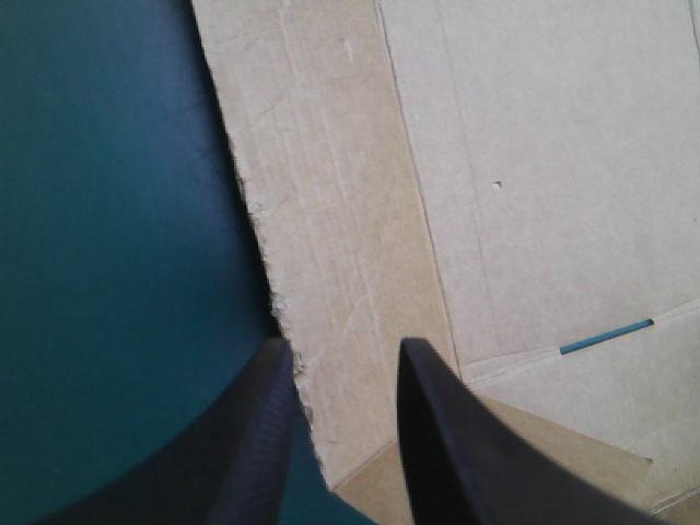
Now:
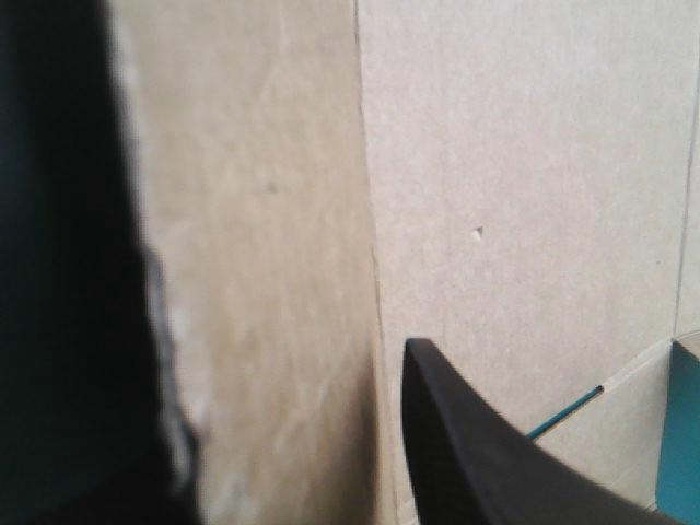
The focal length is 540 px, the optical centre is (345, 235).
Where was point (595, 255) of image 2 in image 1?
[615, 207]
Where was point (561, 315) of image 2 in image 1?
[588, 251]
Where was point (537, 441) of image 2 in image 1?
[583, 349]
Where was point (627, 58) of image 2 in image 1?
[613, 66]
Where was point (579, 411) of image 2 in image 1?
[626, 335]
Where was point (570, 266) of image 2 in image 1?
[589, 214]
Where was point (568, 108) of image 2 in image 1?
[562, 103]
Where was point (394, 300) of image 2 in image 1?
[437, 223]
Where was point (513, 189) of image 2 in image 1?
[523, 157]
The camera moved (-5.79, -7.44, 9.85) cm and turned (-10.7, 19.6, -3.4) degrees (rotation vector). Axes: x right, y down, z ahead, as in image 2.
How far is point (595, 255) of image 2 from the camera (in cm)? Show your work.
Match in image 1: (615, 207)
Lens distortion: small
With the camera's turn undone = (615, 207) rotated by (10.7, -19.6, 3.4) degrees = (418, 121)
Disparity in x = 418 - 595 = -177 px
Pixels from centre = 418 - 345 = 73 px
Depth = (focal length · move right - pixels from centre · move ahead) / disparity = (540 · (-5.79) - 73 · 9.85) / (-177) = (-3126.6 - 719.05) / (-177) = -3845.65 / (-177) = 21.7 cm
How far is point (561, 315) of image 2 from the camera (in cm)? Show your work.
Match in image 1: (588, 251)
Lens distortion: small
With the camera's turn undone = (588, 251) rotated by (10.7, -19.6, 3.4) degrees = (391, 160)
Disparity in x = 391 - 561 = -170 px
Pixels from centre = 391 - 345 = 46 px
Depth = (focal length · move right - pixels from centre · move ahead) / disparity = (540 · (-5.79) - 46 · 9.85) / (-170) = (-3126.6 - 453.1) / (-170) = -3579.7 / (-170) = 21.1 cm
